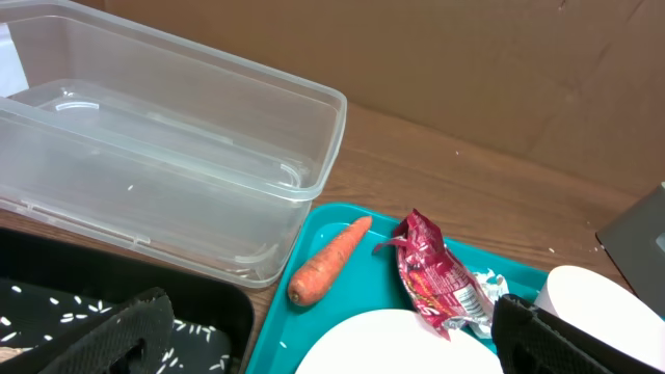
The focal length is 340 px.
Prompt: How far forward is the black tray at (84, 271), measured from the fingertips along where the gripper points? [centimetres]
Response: About 9.7 centimetres, forward only.

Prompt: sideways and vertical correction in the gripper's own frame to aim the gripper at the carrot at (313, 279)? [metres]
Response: Aligning the claw with the carrot at (313, 279) in the tool frame takes 0.014 metres to the left and 0.100 metres down.

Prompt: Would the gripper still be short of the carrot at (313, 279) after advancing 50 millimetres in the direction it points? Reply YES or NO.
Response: YES.

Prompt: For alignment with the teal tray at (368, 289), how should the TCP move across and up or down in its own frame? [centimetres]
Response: The in-plane displacement from the gripper axis to the teal tray at (368, 289) amounts to 3.2 centimetres to the right and 13.8 centimetres down.

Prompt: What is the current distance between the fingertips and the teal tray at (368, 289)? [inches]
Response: 8.3 inches in a straight line.

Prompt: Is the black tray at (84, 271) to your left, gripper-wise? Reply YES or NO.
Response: YES.

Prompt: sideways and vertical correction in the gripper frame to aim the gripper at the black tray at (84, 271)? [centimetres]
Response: You'd move 15.8 centimetres to the left and 7.0 centimetres down.

